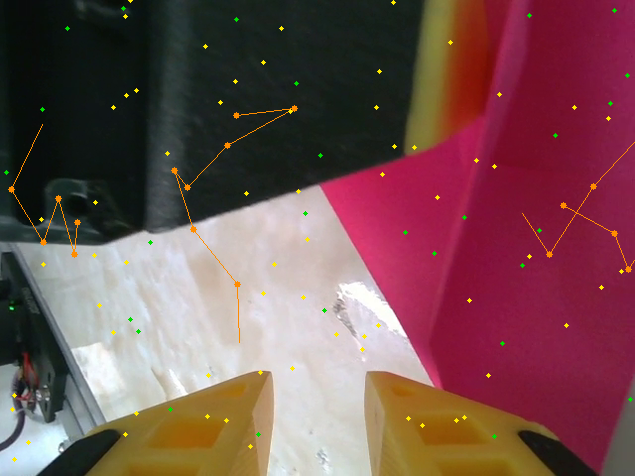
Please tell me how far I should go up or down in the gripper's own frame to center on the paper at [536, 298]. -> 2.1 cm up.
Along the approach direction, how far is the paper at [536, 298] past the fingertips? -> 0.7 cm.
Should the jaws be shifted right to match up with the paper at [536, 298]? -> Yep.
